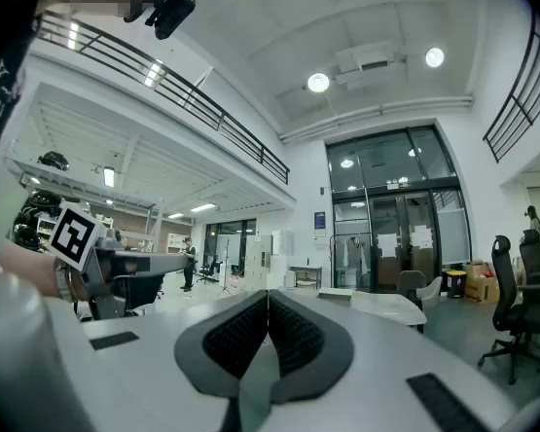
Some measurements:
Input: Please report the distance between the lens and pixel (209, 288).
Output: It's roughly 13.5 feet from the lens.
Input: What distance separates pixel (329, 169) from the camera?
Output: 13.0 feet or so.
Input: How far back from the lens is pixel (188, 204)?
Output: 13.8 feet or so.
